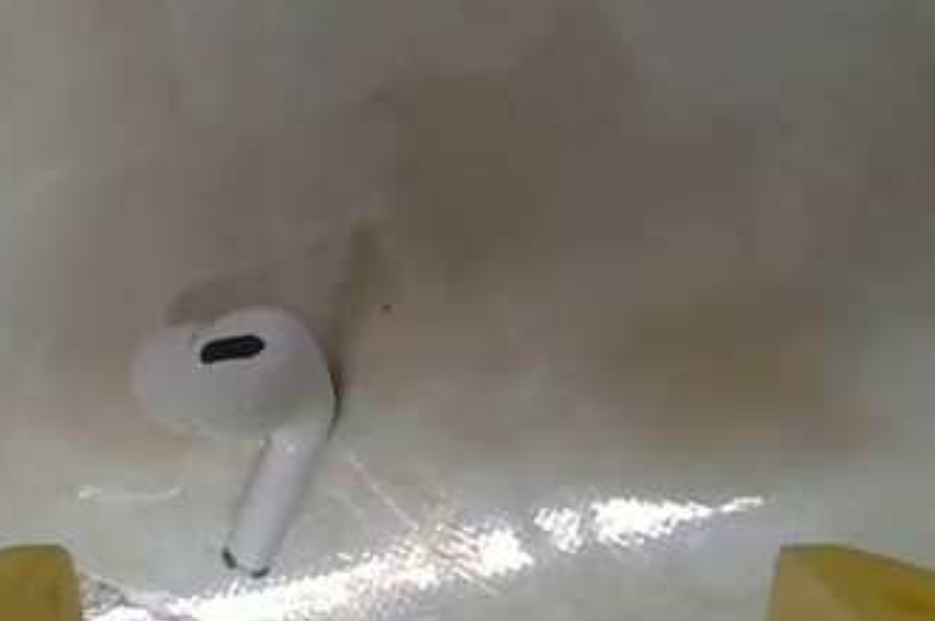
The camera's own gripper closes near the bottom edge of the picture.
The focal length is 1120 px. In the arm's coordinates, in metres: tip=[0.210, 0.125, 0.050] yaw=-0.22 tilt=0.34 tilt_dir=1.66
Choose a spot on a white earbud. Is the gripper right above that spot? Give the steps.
White earbud: pixel (241, 396)
Where the gripper would land: (459, 428)
Error right in the picture ≈ -0.026 m
Error up in the picture ≈ 0.005 m
Picture right, in the arm's axes = (cos(yaw), sin(yaw)) = (cos(-0.22), sin(-0.22)) = (0.976, -0.218)
Picture up, in the arm's axes = (-sin(yaw), cos(yaw)) = (0.218, 0.976)
Move = error right × picture right + error up × picture up = -0.026 × (0.976, -0.218) + 0.005 × (0.218, 0.976) = (-0.024, 0.011) m
New position = tip + move = (0.210, 0.125) + (-0.024, 0.011) = (0.186, 0.136) m
Distance to move = √((-0.024)² + 0.011²) = 0.026 m
Lined up (within 0.02 m)? 0.026 ≥ 0.02, so no
